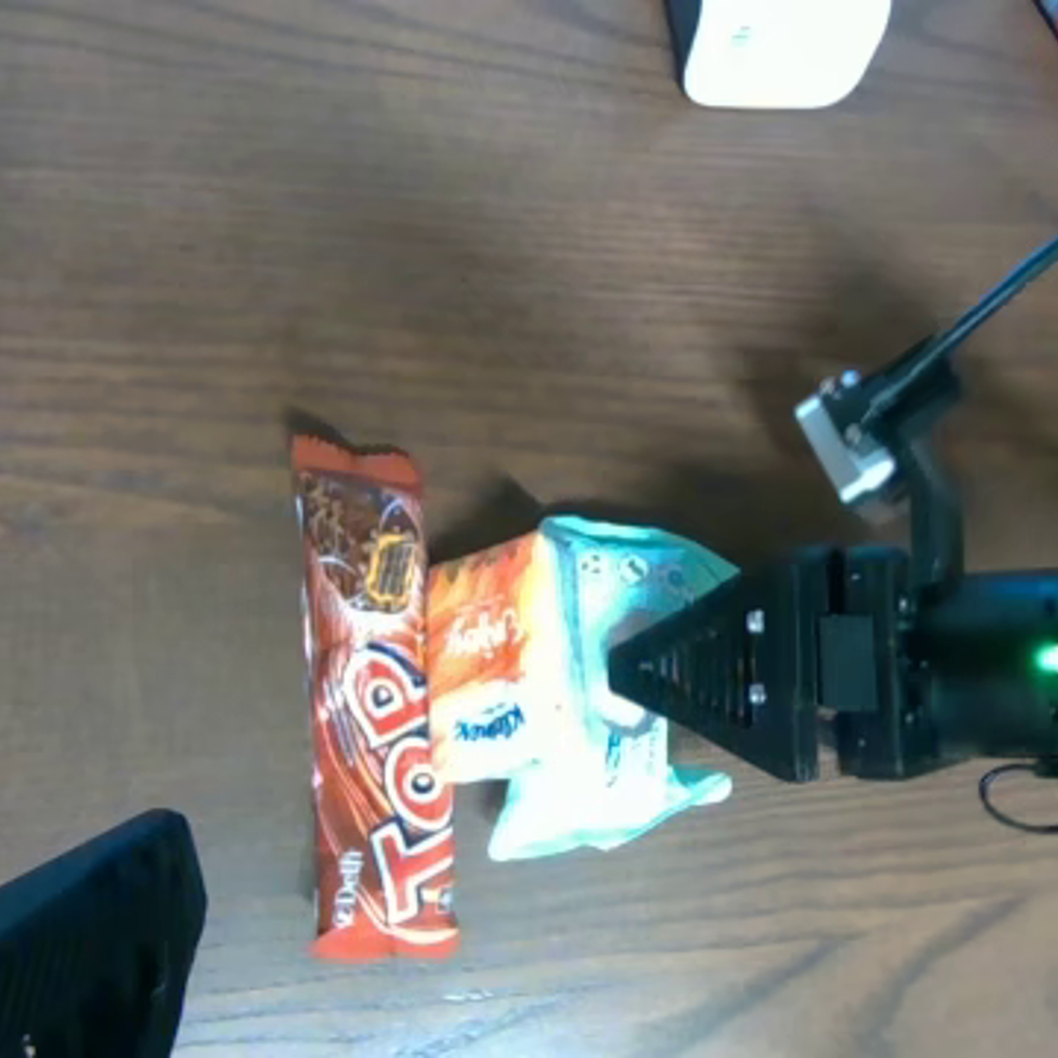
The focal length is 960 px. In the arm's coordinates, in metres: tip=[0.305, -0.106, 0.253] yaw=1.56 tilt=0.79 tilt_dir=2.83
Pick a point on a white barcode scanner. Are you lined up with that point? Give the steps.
White barcode scanner: pixel (771, 54)
Where the gripper would land if lowered straight down: (445, 831)
Offset right in the picture ≈ 0.117 m
Offset up in the picture ≈ 0.329 m
Picture right, in the arm's axes = (cos(yaw), sin(yaw)) = (cos(1.56), sin(1.56)) = (0.011, 1.000)
Picture up, in the arm's axes = (-sin(yaw), cos(yaw)) = (-1.000, 0.011)
Move = offset right * picture right + offset up * picture up = 0.117 * (0.011, 1.000) + 0.329 * (-1.000, 0.011) = (-0.328, 0.121) m
Target = tip + move = (0.305, -0.106) + (-0.328, 0.121) = (-0.023, 0.015) m
Distance to move = sqrt((-0.328)^2 + 0.121^2) = 0.350 m
Lined up (within 0.02 m)? 0.350 >= 0.02, so no
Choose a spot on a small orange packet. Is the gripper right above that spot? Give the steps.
Small orange packet: pixel (504, 709)
Where the gripper would land if lowered straight down: (445, 831)
Offset right in the picture ≈ 0.014 m
Offset up in the picture ≈ 0.037 m
Picture right, in the arm's axes = (cos(yaw), sin(yaw)) = (cos(1.56), sin(1.56)) = (0.011, 1.000)
Picture up, in the arm's axes = (-sin(yaw), cos(yaw)) = (-1.000, 0.011)
Move = offset right * picture right + offset up * picture up = 0.014 * (0.011, 1.000) + 0.037 * (-1.000, 0.011) = (-0.037, 0.014) m
Target = tip + move = (0.305, -0.106) + (-0.037, 0.014) = (0.268, -0.092) m
Distance to move = sqrt((-0.037)^2 + 0.014^2) = 0.040 m
Lined up (within 0.02 m)? 0.040 >= 0.02, so no
